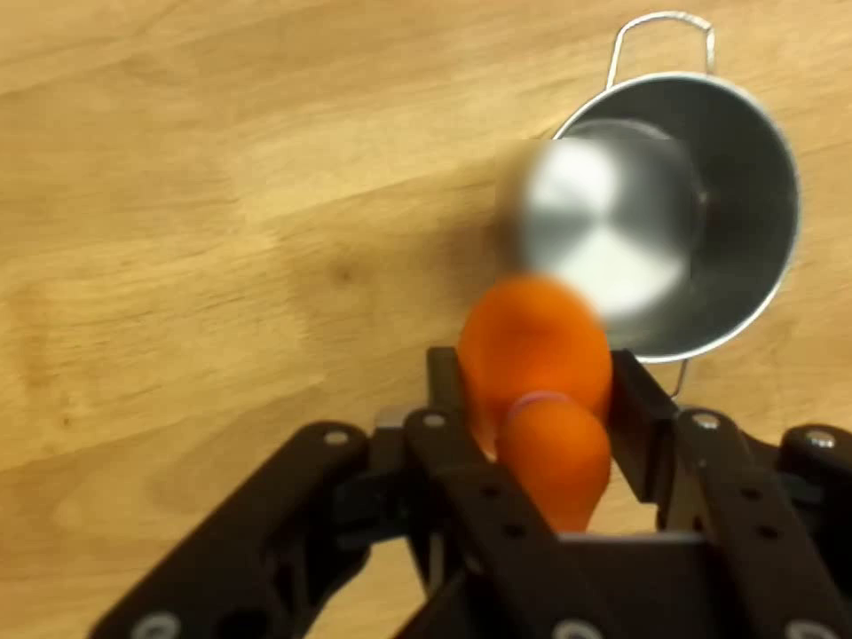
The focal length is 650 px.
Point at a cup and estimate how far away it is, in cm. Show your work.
Position in the image: (749, 209)
Opposite edges: (565, 122), (786, 269)
Size in pixels = √((786 − 565)² + (269 − 122)²) = 265 px
Real size ≈ 10.2 cm
Distance from the camera = focal length × real size ÷ size in pixels = 650 × 10.2 ÷ 265 = 25.0 cm
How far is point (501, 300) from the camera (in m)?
0.157
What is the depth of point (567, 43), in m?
0.270
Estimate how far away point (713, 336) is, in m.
0.224
